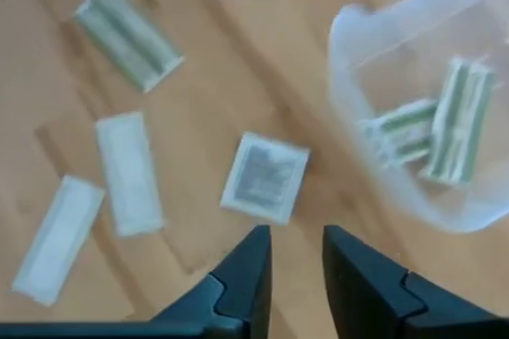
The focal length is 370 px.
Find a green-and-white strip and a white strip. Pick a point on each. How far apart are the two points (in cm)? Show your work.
Green-and-white strip: pixel (469, 81), depth ≈ 26.8 cm
White strip: pixel (69, 219), depth ≈ 27.1 cm
Offset across the image ≈ 30.8 cm
Depth offset = 27.1 − 26.8 = 0.3 cm
Total distance = √(offset across the image² + depth offset²) = √(30.8² + 0.3²) = 30.8 cm
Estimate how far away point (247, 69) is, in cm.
28.4
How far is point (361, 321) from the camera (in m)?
0.077
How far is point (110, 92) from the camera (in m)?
0.282
